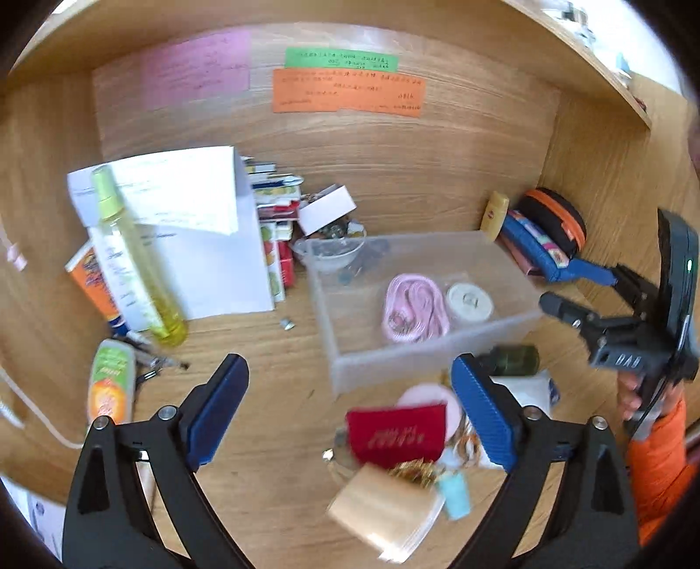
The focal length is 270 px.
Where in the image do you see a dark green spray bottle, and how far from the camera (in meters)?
(513, 359), 0.246 meters

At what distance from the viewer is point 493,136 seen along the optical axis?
1.294 feet

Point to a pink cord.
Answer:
(413, 313)

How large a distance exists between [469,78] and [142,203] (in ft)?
1.59

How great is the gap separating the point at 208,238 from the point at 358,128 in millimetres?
254

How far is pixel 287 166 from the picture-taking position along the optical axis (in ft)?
1.09

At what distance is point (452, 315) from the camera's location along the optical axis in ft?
0.97

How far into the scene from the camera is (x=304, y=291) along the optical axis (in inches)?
13.53

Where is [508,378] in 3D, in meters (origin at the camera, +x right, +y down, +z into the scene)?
(0.163, 0.096, 0.230)

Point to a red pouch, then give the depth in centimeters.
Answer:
(396, 432), 18.3 centimeters

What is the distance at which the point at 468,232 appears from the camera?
1.185 feet

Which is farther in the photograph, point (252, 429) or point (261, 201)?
point (261, 201)

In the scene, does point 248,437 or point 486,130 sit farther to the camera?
point 486,130

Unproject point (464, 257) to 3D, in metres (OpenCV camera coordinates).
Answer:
(0.169, -0.041, 0.372)

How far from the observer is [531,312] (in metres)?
0.25

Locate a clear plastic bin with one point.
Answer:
[345,371]

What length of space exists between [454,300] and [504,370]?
4.03 inches

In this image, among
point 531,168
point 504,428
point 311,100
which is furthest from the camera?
point 531,168

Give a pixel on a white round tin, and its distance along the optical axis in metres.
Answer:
[469, 301], 0.304 metres

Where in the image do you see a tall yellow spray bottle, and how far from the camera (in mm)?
(131, 258), 188 mm

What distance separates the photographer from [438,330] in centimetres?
27.5

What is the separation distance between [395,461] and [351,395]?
0.260 ft

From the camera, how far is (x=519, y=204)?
457 mm
